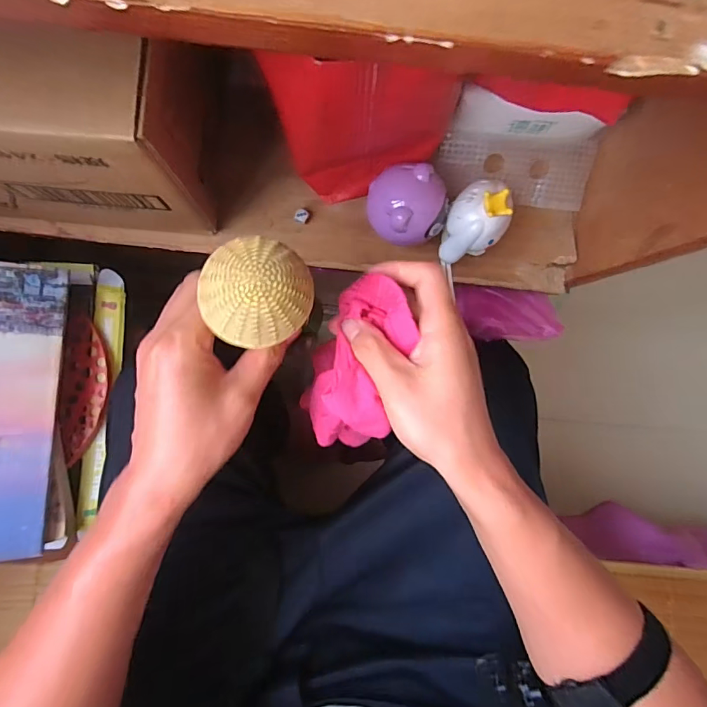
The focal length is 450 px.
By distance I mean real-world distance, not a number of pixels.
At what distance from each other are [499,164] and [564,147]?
0.202ft

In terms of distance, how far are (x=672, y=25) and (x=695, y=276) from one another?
5.453 ft

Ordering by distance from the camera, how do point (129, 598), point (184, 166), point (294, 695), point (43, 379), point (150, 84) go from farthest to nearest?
point (43, 379), point (294, 695), point (184, 166), point (129, 598), point (150, 84)

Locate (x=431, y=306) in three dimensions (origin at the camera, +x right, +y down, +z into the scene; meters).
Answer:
(0.051, -0.031, 0.292)

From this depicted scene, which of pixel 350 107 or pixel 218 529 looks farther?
pixel 218 529

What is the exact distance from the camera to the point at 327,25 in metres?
0.132

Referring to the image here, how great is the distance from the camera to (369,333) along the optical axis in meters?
0.297

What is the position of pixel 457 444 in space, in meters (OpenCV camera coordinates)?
(0.063, 0.055, 0.274)

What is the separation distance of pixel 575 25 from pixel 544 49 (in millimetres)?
13

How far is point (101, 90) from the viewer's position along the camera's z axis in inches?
9.22

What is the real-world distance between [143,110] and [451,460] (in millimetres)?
268

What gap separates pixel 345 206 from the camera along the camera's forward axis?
443mm

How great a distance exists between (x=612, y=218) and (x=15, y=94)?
0.442 meters

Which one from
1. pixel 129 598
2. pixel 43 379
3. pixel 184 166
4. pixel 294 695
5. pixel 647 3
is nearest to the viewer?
pixel 647 3

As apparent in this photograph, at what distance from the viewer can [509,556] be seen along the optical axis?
0.946 ft

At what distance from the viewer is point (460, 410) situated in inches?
10.69

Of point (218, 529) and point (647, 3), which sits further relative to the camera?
point (218, 529)

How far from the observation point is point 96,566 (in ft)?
0.842

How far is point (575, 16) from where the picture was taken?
135 millimetres

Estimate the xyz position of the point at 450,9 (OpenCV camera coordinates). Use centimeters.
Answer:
(3.0, -10.5, 13.2)

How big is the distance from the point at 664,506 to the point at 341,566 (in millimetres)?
1434

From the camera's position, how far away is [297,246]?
16.99 inches

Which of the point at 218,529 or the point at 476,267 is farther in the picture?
the point at 476,267
